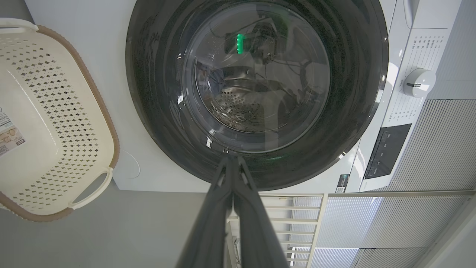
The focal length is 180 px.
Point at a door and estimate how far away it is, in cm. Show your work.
Location: (156, 93)
Opposite edges: (131, 95), (376, 95)
Apparent size = 376 − 131 = 245 px
Real size ≈ 42.1 cm
Distance = focal length × real size ÷ apparent size = 180 × 42.1 ÷ 245 = 30.9 cm
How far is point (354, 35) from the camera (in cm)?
25.6
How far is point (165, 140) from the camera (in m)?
0.37
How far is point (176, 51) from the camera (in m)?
0.31
